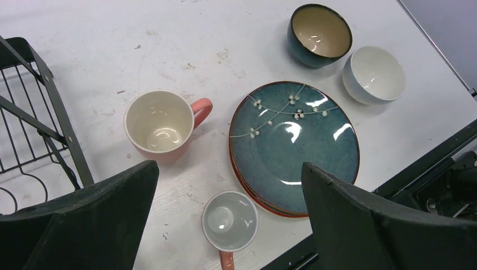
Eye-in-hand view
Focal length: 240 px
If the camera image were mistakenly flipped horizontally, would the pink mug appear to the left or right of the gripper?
Right.

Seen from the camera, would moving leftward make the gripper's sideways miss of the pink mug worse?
No.

